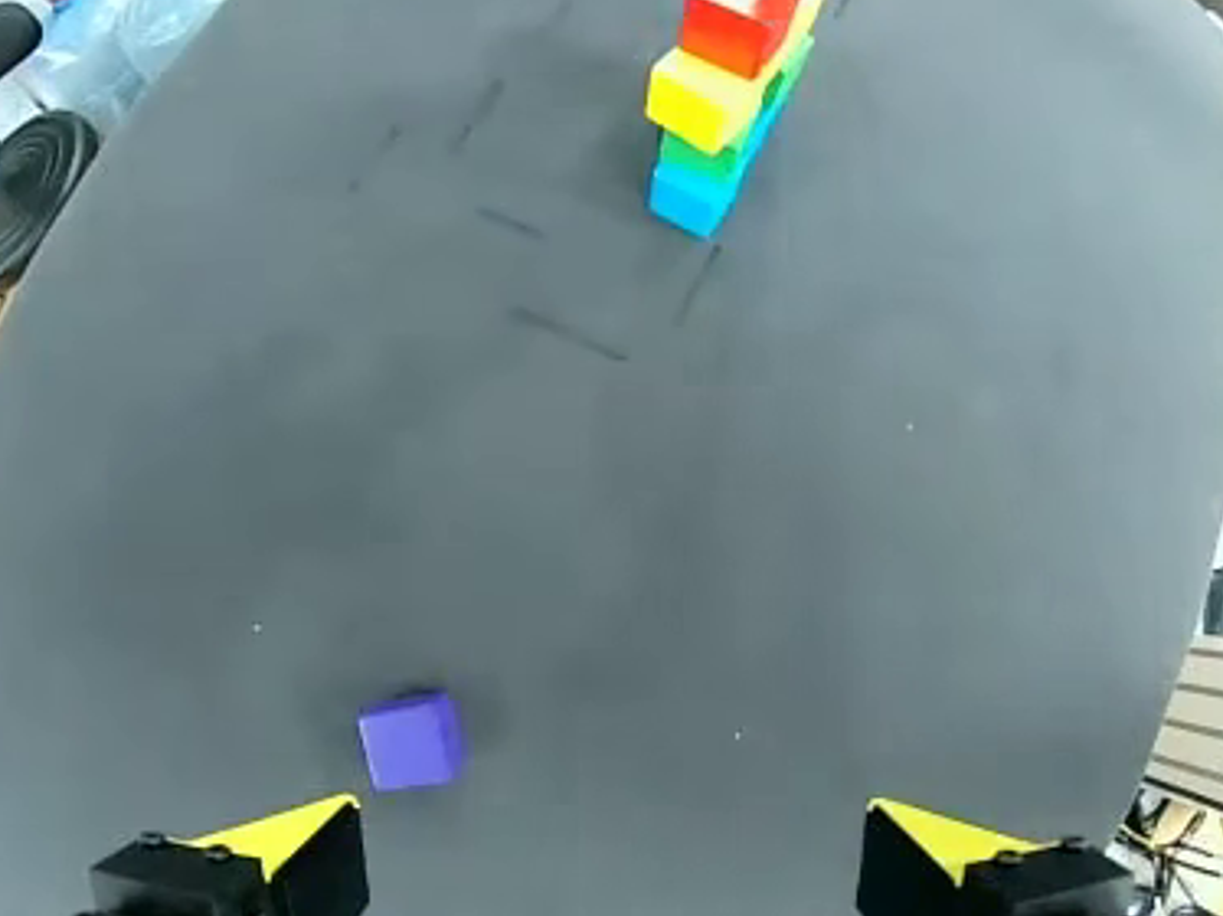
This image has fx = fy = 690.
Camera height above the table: 27.0 cm
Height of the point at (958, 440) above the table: 0.0 cm
